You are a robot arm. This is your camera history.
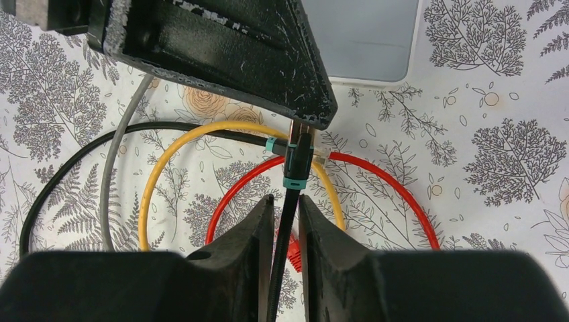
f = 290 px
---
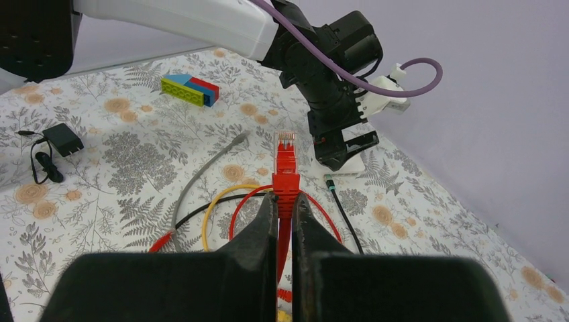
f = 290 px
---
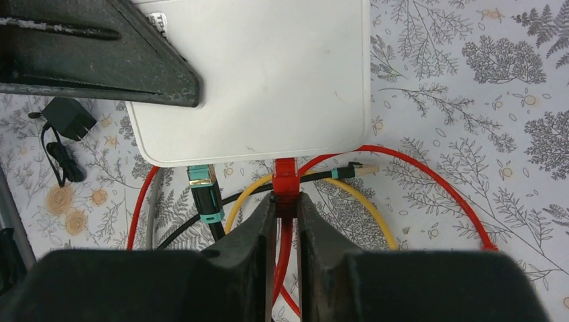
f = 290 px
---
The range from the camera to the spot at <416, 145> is 274 millimetres.
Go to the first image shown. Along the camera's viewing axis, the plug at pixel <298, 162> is 130 millimetres out.
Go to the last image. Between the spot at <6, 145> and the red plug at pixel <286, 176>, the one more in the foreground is the red plug at pixel <286, 176>.
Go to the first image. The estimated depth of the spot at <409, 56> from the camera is 185 millimetres.
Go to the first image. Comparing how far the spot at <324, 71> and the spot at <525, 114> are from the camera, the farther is the spot at <525, 114>.
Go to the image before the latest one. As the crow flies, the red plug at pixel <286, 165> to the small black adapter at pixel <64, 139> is 496 millimetres.
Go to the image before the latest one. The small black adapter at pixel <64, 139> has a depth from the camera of 472 millimetres.
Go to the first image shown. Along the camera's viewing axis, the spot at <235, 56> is 100 millimetres out.
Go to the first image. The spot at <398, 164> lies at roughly 213 millimetres from the camera.
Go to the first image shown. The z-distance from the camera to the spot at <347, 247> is 80 millimetres.
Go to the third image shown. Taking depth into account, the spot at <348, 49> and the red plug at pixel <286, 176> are 61 millimetres apart.
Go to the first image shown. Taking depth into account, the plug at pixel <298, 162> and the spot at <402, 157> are 114 millimetres apart.
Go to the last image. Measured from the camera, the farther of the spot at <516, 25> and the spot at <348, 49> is the spot at <516, 25>.
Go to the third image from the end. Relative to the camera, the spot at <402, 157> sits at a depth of 212 millimetres.
